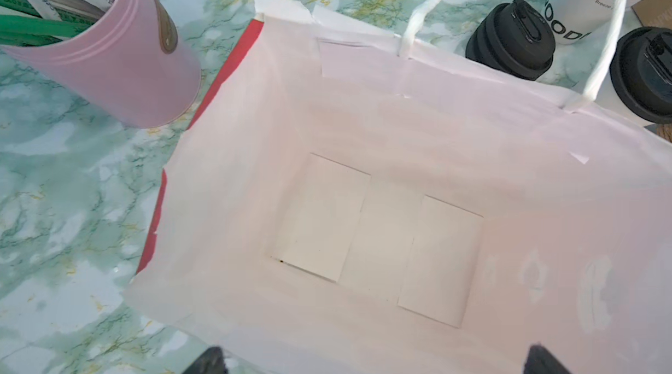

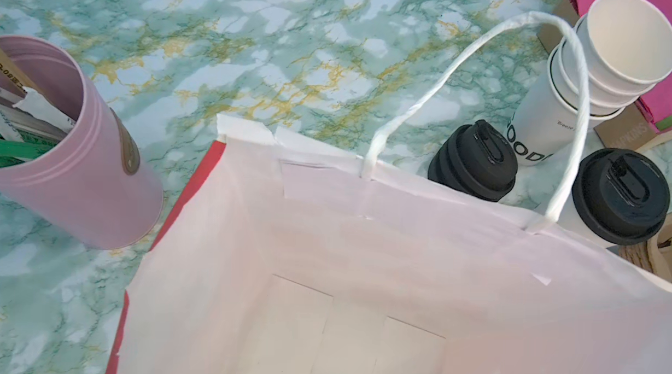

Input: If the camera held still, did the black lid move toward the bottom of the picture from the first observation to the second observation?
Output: yes
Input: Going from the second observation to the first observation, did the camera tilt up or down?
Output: down
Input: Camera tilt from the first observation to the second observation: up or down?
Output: up
